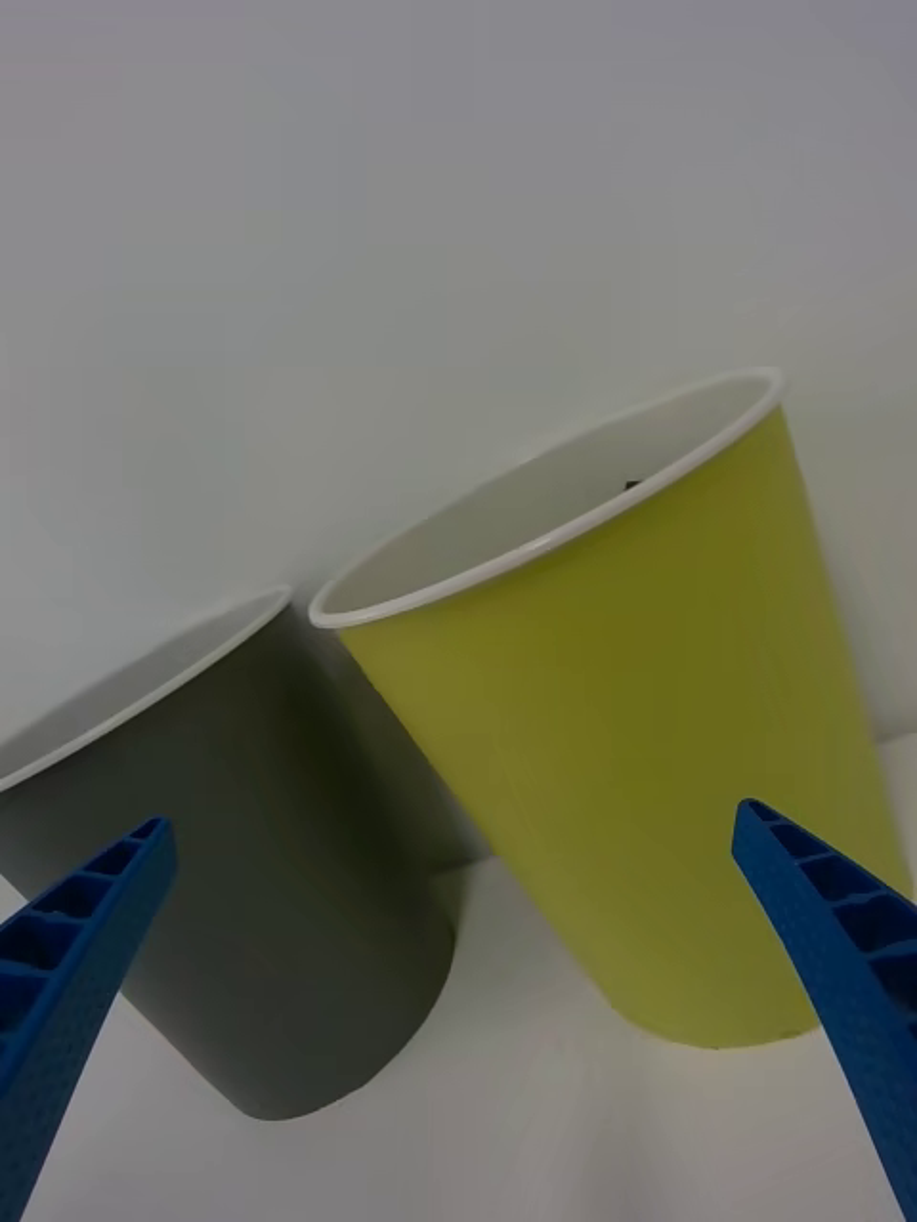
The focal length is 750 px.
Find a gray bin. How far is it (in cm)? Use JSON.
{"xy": [228, 881], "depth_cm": 34.7}
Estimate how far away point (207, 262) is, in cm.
38.5
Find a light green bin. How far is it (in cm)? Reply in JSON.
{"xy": [629, 709], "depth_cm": 24.1}
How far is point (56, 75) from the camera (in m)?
0.36
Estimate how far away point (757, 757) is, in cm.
25.7
